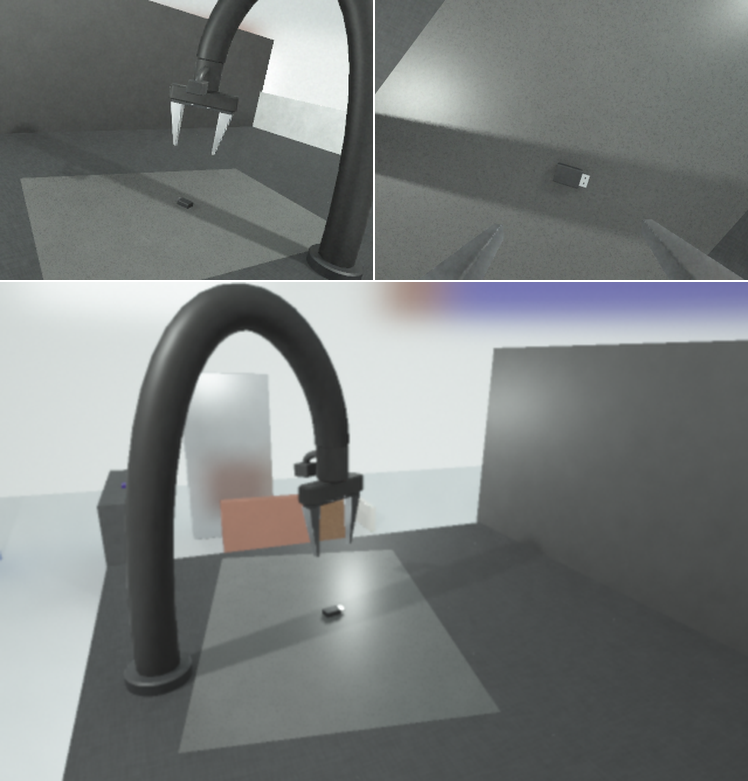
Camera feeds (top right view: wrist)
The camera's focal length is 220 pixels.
Could you estimate how far the surface at x=521, y=245 is from the camera?
a: 14 centimetres
b: 7 centimetres
c: 26 centimetres
d: 49 centimetres
Answer: c
How far is the plug @ x=570, y=176 located from the surface at x=490, y=13?
a: 92 centimetres
b: 42 centimetres
c: 200 centimetres
d: 19 centimetres
Answer: d
At what distance from the camera does the surface at x=602, y=201 appear?
a: 25 centimetres
b: 17 centimetres
c: 12 centimetres
Answer: a
